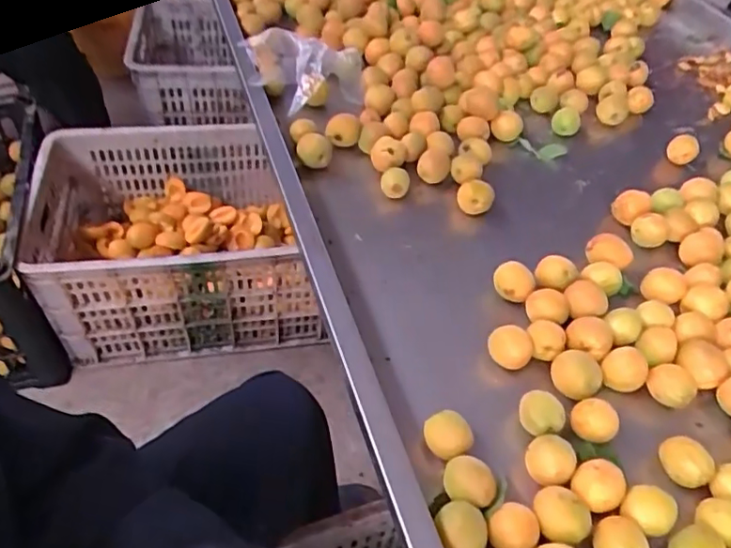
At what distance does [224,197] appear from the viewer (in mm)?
1189

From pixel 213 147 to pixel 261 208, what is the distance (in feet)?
0.501

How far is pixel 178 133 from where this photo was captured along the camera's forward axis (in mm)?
1058

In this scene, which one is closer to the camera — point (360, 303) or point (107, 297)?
point (360, 303)

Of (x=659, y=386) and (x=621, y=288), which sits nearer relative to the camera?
(x=659, y=386)

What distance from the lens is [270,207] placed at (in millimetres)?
1112

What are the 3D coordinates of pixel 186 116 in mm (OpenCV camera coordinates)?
(-386, -339, 1218)

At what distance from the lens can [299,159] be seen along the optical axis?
2.600 ft

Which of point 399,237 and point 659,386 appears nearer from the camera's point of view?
point 659,386

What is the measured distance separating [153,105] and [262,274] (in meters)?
0.526

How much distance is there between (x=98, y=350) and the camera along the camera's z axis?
970mm

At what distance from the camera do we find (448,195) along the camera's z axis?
2.634 ft

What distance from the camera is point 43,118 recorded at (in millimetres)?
1058

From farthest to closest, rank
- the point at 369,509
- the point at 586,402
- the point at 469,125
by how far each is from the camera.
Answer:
the point at 469,125
the point at 369,509
the point at 586,402

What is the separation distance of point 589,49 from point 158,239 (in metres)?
0.859

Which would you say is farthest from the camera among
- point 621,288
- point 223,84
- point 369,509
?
point 223,84

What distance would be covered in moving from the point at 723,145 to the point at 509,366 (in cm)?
61.6

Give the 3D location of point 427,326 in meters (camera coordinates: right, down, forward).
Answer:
(0.076, 0.064, 0.695)

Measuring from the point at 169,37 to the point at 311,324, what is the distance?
82.9cm

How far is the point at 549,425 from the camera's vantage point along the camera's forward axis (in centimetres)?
53.6

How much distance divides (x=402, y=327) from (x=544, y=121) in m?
0.475

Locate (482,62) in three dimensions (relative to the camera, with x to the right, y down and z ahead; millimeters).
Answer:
(204, -369, 984)

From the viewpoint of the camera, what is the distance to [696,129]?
0.969 m
